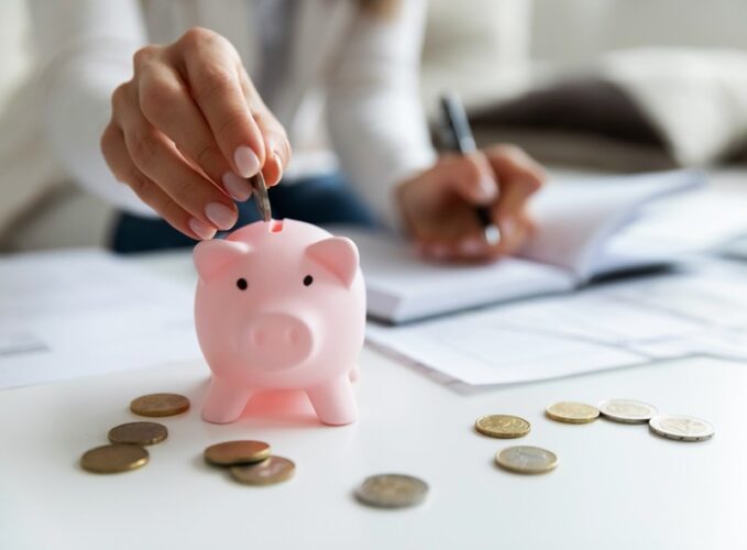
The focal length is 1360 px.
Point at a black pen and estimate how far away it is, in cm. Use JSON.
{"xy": [465, 147], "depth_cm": 88.2}
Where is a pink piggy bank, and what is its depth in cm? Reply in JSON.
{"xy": [279, 318], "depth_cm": 57.7}
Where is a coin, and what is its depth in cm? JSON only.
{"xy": [392, 491], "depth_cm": 53.8}
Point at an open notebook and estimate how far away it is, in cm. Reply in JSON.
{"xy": [540, 263], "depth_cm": 84.4}
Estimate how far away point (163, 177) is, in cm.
61.4
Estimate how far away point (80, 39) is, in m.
0.802
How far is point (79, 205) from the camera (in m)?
1.140
